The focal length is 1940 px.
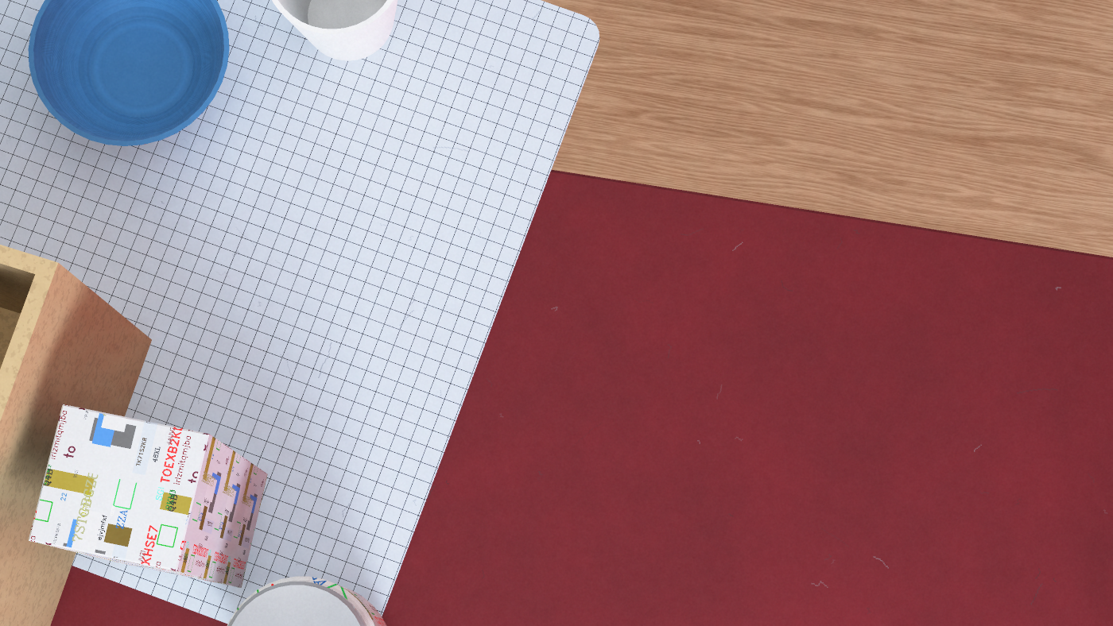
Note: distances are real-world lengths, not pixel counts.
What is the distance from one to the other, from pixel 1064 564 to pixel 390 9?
0.501 m

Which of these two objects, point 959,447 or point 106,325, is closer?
point 106,325

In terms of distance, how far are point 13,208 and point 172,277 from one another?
4.11 inches

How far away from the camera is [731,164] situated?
2134 millimetres

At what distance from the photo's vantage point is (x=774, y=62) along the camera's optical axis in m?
2.155

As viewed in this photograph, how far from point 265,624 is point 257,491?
0.121 meters

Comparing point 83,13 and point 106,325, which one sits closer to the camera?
point 106,325

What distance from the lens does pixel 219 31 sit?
114.1 cm

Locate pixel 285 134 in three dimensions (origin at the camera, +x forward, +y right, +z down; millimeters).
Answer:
(1163, -163, -107)

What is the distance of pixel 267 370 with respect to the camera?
1.137m

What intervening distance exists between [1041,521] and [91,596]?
0.550m

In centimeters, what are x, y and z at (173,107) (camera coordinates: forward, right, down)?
(116.0, -22.9, -12.3)

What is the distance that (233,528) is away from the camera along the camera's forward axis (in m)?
1.049

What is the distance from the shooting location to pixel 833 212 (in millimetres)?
2124

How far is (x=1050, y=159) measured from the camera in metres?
2.136

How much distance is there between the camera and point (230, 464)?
100.5cm
